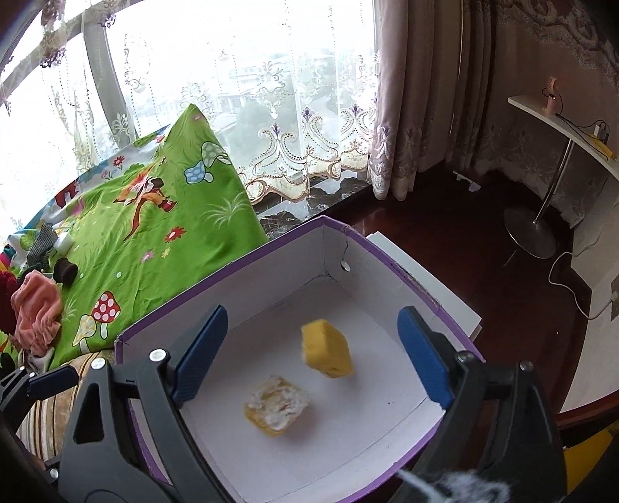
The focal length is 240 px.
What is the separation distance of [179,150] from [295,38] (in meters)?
0.581

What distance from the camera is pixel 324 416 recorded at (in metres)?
0.222

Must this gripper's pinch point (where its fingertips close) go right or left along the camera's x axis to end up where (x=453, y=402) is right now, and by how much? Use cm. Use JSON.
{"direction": "right", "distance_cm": 4.1}

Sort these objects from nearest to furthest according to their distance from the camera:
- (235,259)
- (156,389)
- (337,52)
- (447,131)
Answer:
(156,389)
(235,259)
(337,52)
(447,131)

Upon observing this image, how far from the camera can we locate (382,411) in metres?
0.219

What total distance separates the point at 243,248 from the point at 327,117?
0.853 meters

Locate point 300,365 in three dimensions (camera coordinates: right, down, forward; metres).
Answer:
(-0.016, 0.157, 0.269)

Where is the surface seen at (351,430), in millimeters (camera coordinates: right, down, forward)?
(44, 219, 207)

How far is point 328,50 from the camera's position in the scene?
0.675 meters

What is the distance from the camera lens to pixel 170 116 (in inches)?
22.54

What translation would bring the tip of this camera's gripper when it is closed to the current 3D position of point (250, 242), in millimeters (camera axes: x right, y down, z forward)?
(-74, -34, 141)

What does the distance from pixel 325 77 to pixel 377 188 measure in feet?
1.805

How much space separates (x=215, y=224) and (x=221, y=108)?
1.875 ft

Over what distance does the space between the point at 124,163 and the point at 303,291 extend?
0.650 meters

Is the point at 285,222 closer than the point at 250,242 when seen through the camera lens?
No

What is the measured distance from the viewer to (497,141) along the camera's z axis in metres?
1.017

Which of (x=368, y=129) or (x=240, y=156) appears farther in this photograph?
(x=368, y=129)

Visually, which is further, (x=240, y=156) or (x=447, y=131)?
(x=447, y=131)

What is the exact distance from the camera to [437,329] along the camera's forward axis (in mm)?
197

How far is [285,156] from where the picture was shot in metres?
0.874

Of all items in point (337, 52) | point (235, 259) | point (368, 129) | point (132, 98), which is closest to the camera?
point (235, 259)

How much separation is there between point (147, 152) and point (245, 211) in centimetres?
49.1

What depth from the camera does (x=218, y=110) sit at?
647 millimetres

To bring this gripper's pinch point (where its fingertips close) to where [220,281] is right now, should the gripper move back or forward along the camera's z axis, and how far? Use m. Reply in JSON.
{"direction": "forward", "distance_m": 0.111}

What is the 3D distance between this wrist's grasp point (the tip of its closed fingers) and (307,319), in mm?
196

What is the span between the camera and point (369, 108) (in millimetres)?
933

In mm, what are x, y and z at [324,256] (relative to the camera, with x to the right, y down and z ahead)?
(16, 22, 329)
